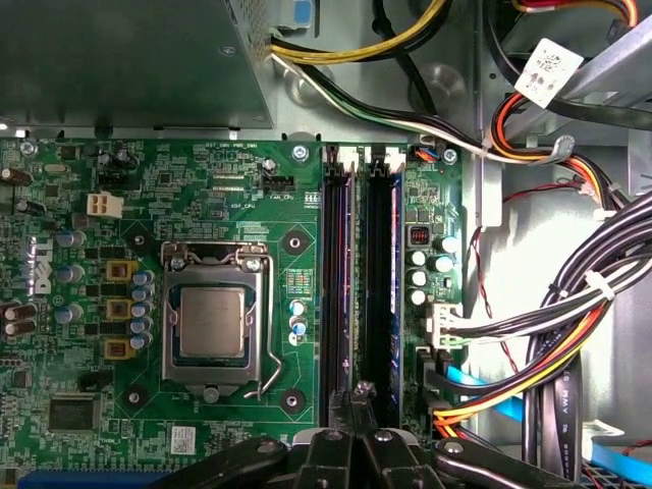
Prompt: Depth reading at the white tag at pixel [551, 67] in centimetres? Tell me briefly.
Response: Around 12.2 centimeters.

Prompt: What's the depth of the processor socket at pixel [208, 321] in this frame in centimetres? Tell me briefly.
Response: It's roughly 18.7 centimeters from the lens.

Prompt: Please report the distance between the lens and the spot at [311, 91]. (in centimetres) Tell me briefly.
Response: Roughly 20.6 centimeters from the viewpoint.

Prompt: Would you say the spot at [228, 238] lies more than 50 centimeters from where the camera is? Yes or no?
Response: no

